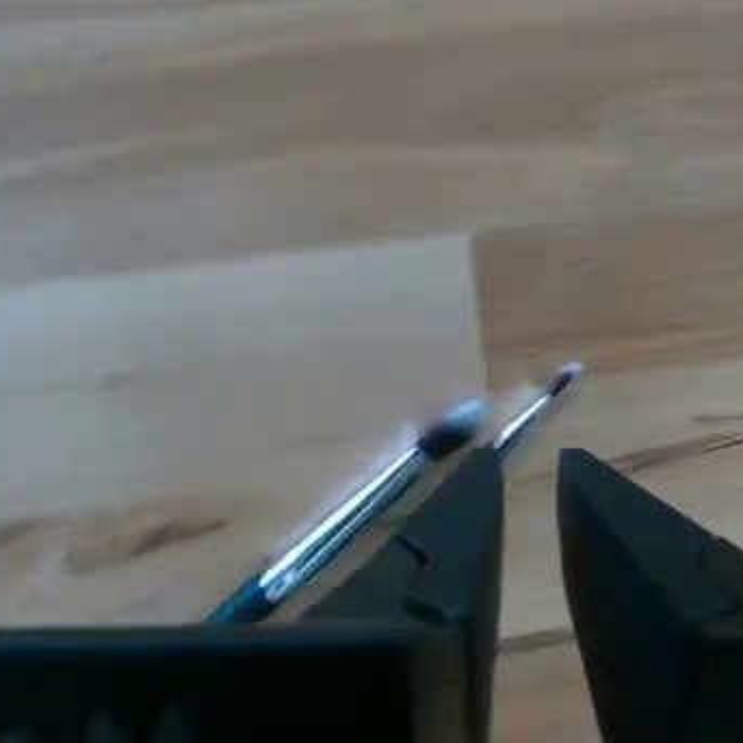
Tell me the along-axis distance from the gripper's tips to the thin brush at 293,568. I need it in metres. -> The thin brush at 293,568: 0.022 metres.
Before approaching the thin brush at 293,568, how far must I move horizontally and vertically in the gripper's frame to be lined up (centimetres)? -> It's 4.7 centimetres to the left and 3.5 centimetres down in the gripper's frame.
